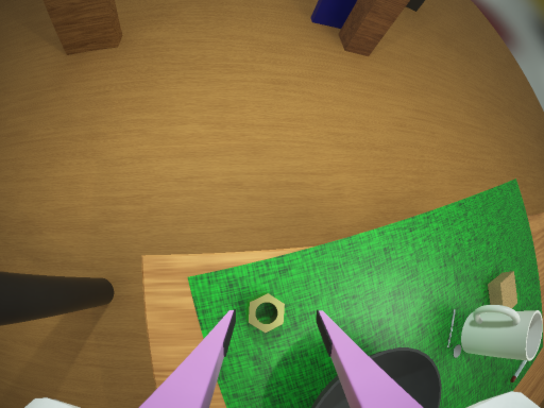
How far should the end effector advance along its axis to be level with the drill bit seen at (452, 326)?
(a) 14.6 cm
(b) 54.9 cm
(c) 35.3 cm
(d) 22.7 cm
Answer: (a)
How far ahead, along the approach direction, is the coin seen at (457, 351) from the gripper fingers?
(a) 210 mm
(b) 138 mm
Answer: (b)
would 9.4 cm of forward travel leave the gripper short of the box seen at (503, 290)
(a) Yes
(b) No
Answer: (a)
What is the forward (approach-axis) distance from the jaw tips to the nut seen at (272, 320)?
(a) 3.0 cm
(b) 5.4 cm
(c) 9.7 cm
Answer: (c)
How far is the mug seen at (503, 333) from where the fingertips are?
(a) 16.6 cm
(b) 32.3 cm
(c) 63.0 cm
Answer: (b)
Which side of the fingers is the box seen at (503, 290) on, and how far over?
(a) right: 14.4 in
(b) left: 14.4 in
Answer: (a)
